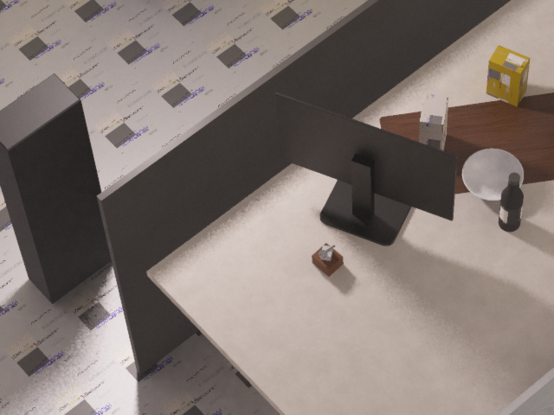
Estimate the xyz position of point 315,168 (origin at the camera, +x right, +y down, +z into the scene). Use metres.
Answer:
(0.104, -0.106, 5.317)

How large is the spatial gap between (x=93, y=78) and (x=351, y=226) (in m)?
1.644

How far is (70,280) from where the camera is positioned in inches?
244.78

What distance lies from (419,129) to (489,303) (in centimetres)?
51.5

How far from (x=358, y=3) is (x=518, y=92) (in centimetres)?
142.7

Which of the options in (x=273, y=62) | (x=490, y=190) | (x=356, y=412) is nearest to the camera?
(x=356, y=412)

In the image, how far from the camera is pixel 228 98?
21.743 ft

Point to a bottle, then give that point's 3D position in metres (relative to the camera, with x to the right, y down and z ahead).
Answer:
[511, 205], at (0.620, -0.006, 5.225)

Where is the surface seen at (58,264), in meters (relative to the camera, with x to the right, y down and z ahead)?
(-0.676, 0.178, 6.099)

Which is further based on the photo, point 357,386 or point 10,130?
point 10,130

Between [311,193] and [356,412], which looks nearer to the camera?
[356,412]

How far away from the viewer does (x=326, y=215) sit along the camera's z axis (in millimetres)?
5381

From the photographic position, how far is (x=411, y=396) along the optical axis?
5.098 meters

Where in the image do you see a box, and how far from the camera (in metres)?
[507, 75], 5.454 metres

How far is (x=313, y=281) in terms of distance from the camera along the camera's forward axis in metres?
5.288

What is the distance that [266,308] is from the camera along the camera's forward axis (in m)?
5.252

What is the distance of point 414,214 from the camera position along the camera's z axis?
5.383m

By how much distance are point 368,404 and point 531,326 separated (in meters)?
0.485

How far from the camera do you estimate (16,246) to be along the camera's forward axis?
20.868ft
